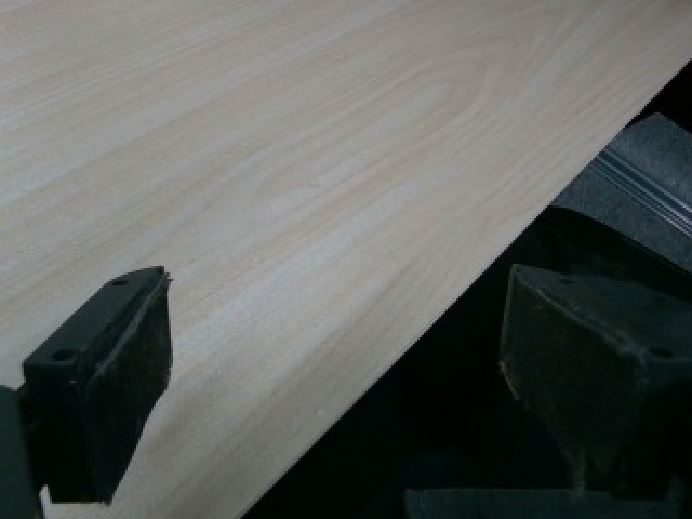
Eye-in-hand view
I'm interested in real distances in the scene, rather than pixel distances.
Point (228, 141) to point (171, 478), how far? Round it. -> Roughly 11 centimeters
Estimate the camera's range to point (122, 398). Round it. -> Roughly 7 centimeters
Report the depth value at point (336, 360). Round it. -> Roughly 13 centimeters
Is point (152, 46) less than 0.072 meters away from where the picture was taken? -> Nope
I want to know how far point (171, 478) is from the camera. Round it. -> Roughly 11 centimeters
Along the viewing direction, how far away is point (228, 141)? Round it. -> Roughly 16 centimeters
